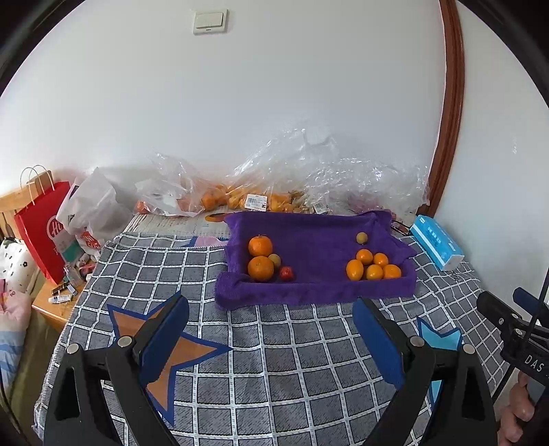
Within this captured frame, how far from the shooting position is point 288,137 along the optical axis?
44.4cm

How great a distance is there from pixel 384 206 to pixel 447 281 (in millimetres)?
292

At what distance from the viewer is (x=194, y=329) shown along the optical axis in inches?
9.87

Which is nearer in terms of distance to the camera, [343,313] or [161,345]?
[161,345]

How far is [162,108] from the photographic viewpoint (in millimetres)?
437

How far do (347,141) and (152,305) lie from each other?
2.004 feet

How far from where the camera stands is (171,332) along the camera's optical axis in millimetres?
82

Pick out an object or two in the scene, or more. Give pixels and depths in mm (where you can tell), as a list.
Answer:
- blue tissue pack (436, 242): 397 mm
- purple towel (308, 292): 295 mm
- small red fruit (286, 273): 334 mm
- small greenish fruit (274, 259): 355 mm
- red paper bag (45, 230)

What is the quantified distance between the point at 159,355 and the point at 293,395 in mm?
190

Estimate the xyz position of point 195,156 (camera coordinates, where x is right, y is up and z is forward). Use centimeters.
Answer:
(-20.9, 22.7, 52.9)

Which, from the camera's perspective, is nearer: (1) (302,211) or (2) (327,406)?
(2) (327,406)

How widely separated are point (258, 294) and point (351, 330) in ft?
0.48

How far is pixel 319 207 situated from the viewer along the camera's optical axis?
1.637 ft

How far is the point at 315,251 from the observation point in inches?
16.16

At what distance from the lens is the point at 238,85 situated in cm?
43.2

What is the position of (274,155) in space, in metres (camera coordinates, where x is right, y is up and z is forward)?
(0.008, 0.200, 0.485)

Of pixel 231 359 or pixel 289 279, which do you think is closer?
pixel 231 359

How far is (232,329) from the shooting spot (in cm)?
26.1
